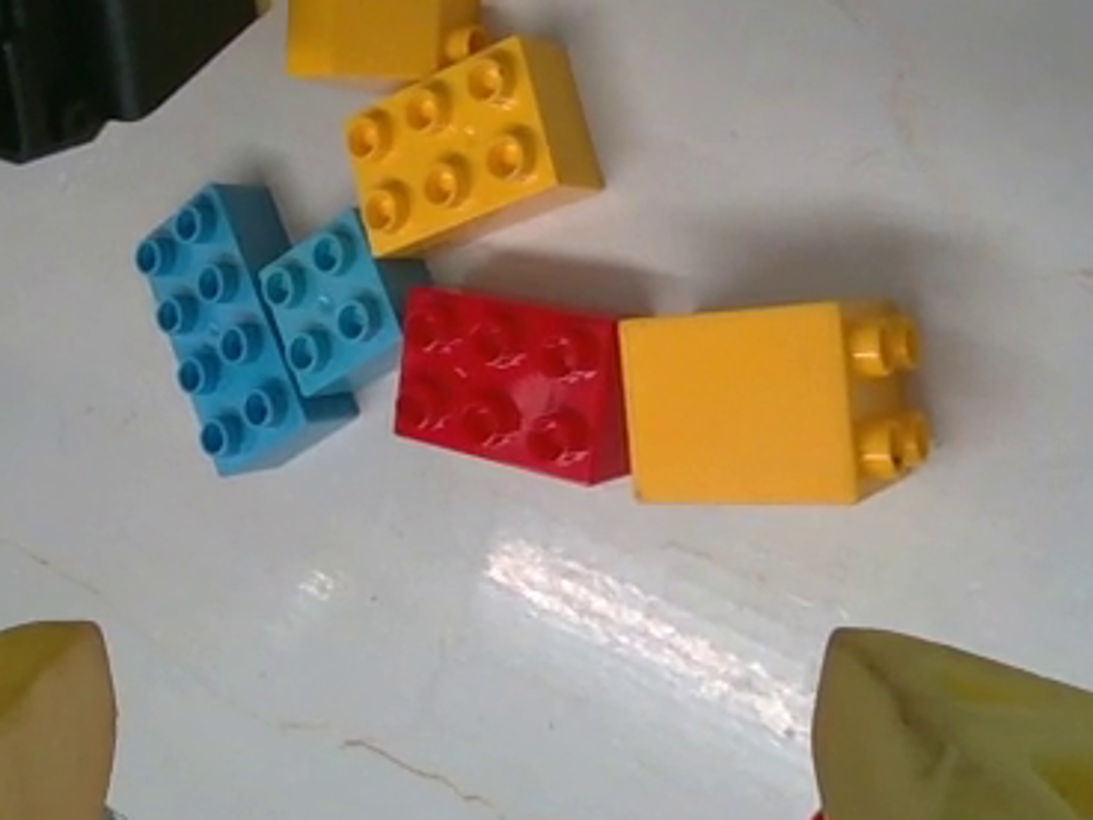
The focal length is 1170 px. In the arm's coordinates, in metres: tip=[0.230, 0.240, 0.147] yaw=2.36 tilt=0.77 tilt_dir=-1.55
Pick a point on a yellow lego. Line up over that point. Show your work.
Yellow lego: pixel (755, 405)
Where the gripper would land: (847, 506)
Gap right in the picture ≈ -0.015 m
Gap up in the picture ≈ 0.015 m
Picture right, in the arm's axes = (cos(yaw), sin(yaw)) = (cos(2.36), sin(2.36)) = (-0.710, 0.704)
Picture up, in the arm's axes = (-sin(yaw), cos(yaw)) = (-0.704, -0.710)
Move = gap right × picture right + gap up × picture up = -0.015 × (-0.710, 0.704) + 0.015 × (-0.704, -0.710) = (0.000, -0.021) m
Goal = tip + move = (0.230, 0.240) + (0.000, -0.021) = (0.230, 0.219) m
Length of the move = √(0.000² + (-0.021)²) = 0.021 m
Lined up before moving (within 0.02 m)? 0.021 ≥ 0.02, so no
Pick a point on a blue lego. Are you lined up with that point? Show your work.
Blue lego: pixel (200, 262)
Where the gripper would land: (847, 506)
Gap right in the picture ≈ -0.156 m
Gap up in the picture ≈ 0.041 m
Picture right, in the arm's axes = (cos(yaw), sin(yaw)) = (cos(2.36), sin(2.36)) = (-0.710, 0.704)
Picture up, in the arm's axes = (-sin(yaw), cos(yaw)) = (-0.704, -0.710)
Move = gap right × picture right + gap up × picture up = -0.156 × (-0.710, 0.704) + 0.041 × (-0.704, -0.710) = (0.082, -0.139) m
Goal = tip + move = (0.230, 0.240) + (0.082, -0.139) = (0.312, 0.101) m
Length of the move = √(0.082² + (-0.139)²) = 0.161 m
Lined up (within 0.02 m)? 0.161 ≥ 0.02, so no
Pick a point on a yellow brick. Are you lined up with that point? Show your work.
Yellow brick: pixel (485, 144)
Where the gripper would land: (847, 506)
Gap right in the picture ≈ -0.072 m
Gap up in the picture ≈ 0.062 m
Picture right, in the arm's axes = (cos(yaw), sin(yaw)) = (cos(2.36), sin(2.36)) = (-0.710, 0.704)
Picture up, in the arm's axes = (-sin(yaw), cos(yaw)) = (-0.704, -0.710)
Move = gap right × picture right + gap up × picture up = -0.072 × (-0.710, 0.704) + 0.062 × (-0.704, -0.710) = (0.007, -0.095) m
Goal = tip + move = (0.230, 0.240) + (0.007, -0.095) = (0.237, 0.145) m
Length of the move = √(0.007² + (-0.095)²) = 0.095 m
Lined up (within 0.02 m)? 0.095 ≥ 0.02, so no
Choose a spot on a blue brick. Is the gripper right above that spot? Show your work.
Blue brick: pixel (340, 301)
Where the gripper would land: (847, 506)
Gap right in the picture ≈ -0.113 m
Gap up in the picture ≈ 0.032 m
Picture right, in the arm's axes = (cos(yaw), sin(yaw)) = (cos(2.36), sin(2.36)) = (-0.710, 0.704)
Picture up, in the arm's axes = (-sin(yaw), cos(yaw)) = (-0.704, -0.710)
Move = gap right × picture right + gap up × picture up = -0.113 × (-0.710, 0.704) + 0.032 × (-0.704, -0.710) = (0.058, -0.102) m
Goal = tip + move = (0.230, 0.240) + (0.058, -0.102) = (0.288, 0.138) m
Length of the move = √(0.058² + (-0.102)²) = 0.117 m
Lined up (within 0.02 m)? 0.117 ≥ 0.02, so no
